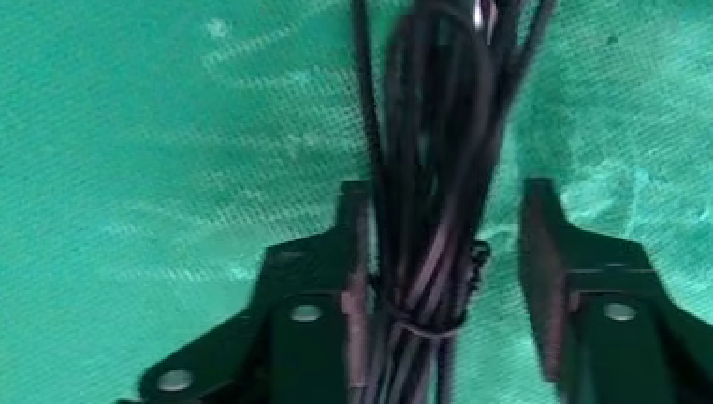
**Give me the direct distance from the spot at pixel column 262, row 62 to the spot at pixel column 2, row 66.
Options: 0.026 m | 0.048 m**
0.048 m

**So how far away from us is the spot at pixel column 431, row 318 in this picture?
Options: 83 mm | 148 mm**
148 mm

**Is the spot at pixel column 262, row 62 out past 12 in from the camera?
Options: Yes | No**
No

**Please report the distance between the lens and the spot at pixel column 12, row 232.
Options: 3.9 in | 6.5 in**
6.5 in

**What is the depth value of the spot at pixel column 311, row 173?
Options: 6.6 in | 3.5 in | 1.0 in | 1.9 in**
6.6 in

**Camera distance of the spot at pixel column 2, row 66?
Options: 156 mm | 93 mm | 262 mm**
156 mm

